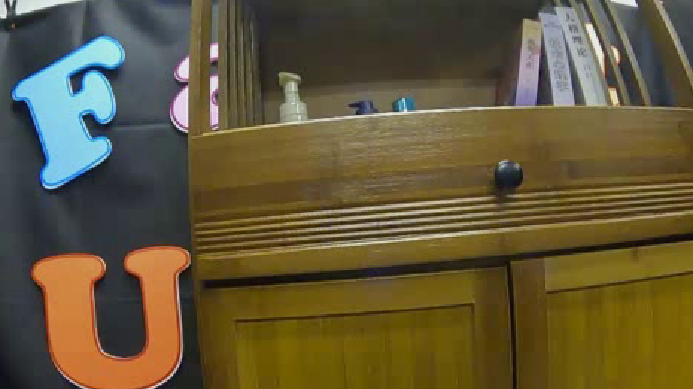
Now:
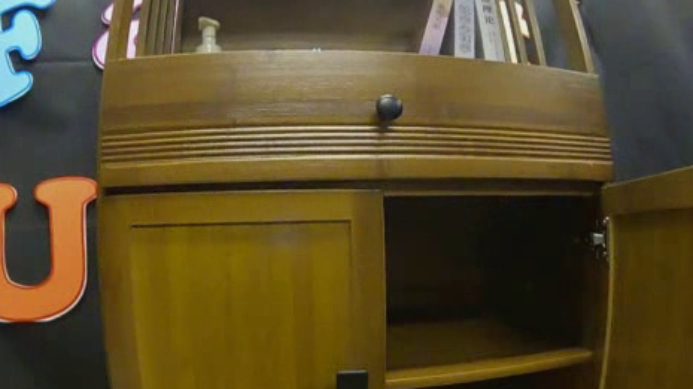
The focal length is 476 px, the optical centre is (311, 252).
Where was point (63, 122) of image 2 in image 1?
[147, 190]
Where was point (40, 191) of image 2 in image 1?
[130, 262]
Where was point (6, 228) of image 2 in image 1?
[97, 300]
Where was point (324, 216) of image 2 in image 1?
[445, 301]
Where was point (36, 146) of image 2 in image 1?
[121, 215]
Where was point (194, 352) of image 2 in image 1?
out of view
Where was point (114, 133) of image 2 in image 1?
[210, 219]
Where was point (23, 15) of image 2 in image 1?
[92, 76]
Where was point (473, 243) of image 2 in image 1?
hidden
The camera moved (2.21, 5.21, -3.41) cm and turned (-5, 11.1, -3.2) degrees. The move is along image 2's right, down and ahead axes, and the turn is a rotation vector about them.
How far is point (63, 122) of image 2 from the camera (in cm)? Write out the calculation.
In image 1: (147, 190)
Lens distortion: too large to triangulate
Depth by eye ≈ 76.7 cm
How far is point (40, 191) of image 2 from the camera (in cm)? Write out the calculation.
In image 1: (130, 262)
Lens distortion: too large to triangulate
Depth by eye ≈ 76.1 cm
